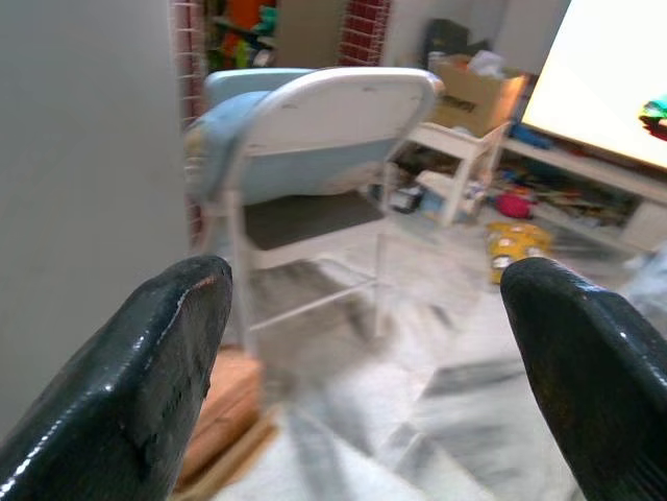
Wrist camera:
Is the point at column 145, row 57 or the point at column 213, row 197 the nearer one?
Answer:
point at column 145, row 57
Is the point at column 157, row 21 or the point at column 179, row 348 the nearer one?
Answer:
point at column 179, row 348
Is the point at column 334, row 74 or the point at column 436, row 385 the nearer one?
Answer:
point at column 334, row 74
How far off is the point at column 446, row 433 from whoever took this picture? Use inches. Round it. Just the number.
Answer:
39
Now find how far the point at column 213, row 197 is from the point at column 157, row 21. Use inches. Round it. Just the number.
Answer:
15
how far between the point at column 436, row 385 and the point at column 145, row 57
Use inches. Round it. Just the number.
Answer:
39
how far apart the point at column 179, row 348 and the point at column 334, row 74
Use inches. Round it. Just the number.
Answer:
26
